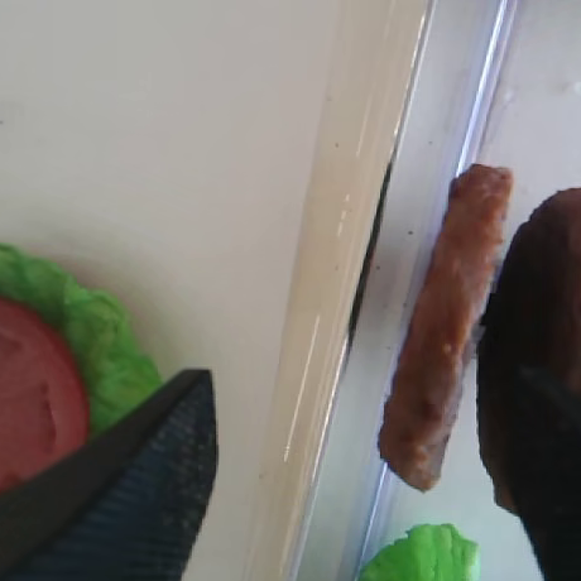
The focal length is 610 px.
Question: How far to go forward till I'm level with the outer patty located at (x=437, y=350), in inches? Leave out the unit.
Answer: 0.4

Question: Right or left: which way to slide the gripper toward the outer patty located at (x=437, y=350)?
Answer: right

